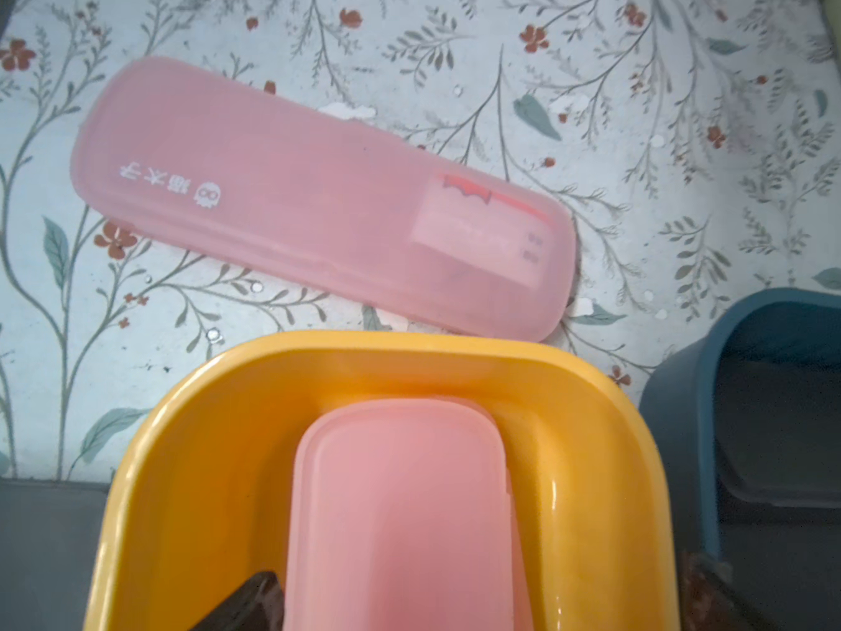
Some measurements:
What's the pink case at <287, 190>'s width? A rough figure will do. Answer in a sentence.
A gripper closing on the pink case at <287, 190> needs an opening of about 78 millimeters.

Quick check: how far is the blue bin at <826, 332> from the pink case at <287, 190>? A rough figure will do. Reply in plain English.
Straight-line distance, the blue bin at <826, 332> to the pink case at <287, 190>: 252 millimeters.

